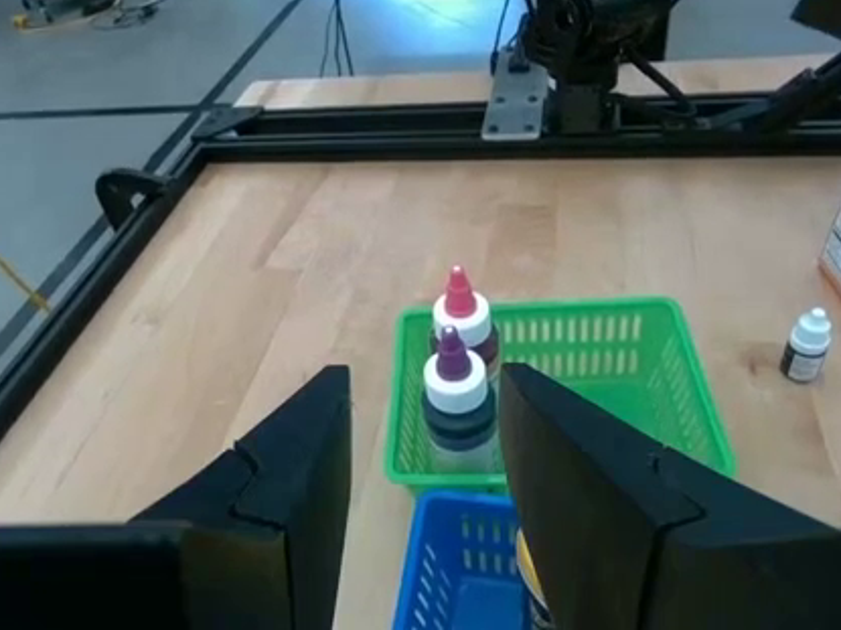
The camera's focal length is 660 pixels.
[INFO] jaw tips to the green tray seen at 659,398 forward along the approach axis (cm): 21.0
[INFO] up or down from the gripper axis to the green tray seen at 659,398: down
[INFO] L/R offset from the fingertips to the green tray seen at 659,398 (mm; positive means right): +149
